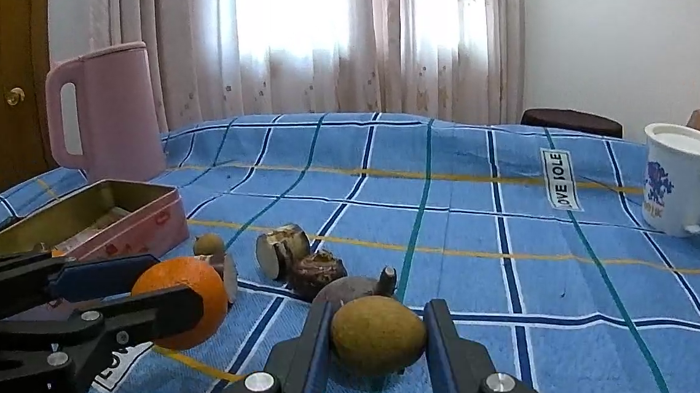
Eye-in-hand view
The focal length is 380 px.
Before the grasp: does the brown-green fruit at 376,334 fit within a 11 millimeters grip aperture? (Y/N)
N
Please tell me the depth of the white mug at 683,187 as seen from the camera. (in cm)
Approx. 27.3 centimeters
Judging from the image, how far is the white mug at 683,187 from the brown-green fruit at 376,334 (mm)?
Approx. 348 millimeters
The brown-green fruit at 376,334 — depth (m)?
Approx. 0.102 meters
